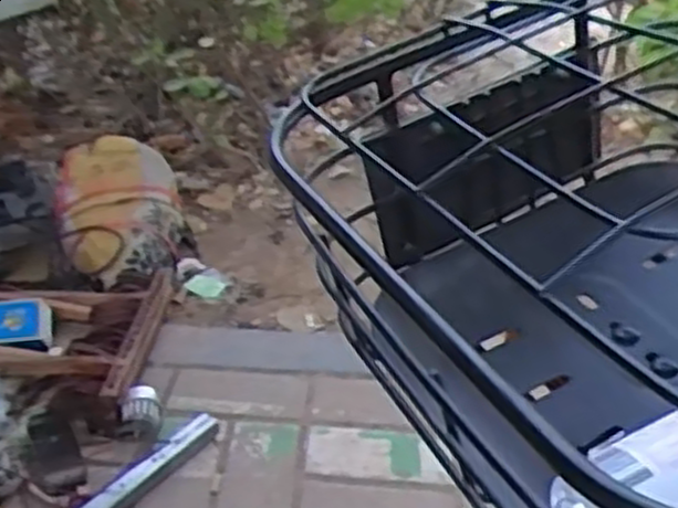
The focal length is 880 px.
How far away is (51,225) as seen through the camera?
1.431 meters

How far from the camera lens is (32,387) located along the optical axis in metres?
1.177

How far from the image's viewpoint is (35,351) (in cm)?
120.6

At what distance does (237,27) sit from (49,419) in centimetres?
74.9

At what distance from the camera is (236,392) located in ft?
4.001

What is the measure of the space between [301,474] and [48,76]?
1295mm

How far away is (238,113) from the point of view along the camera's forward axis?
1.713m

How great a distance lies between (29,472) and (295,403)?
13.82 inches

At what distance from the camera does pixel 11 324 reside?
4.027 ft

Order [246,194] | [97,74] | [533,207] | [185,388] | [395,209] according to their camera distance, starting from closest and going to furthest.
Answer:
[395,209] → [533,207] → [185,388] → [246,194] → [97,74]

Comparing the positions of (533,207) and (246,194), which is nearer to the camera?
(533,207)

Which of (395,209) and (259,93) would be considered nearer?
(395,209)

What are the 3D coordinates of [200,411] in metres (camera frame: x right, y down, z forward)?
(-0.184, 0.210, 1.172)

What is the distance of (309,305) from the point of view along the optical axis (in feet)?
4.668

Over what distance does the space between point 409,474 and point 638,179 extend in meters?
0.659

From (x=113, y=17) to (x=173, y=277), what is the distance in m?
0.670

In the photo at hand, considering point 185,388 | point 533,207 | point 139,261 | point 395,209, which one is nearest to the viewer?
point 395,209

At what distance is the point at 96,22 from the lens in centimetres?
184.7

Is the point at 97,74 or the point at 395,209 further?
the point at 97,74

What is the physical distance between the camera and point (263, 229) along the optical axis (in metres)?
1.598

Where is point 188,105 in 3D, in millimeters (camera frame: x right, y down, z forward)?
(-300, -297, 1752)

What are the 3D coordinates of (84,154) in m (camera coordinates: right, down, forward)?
(-0.429, -0.169, 1.479)

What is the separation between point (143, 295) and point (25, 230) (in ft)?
0.884
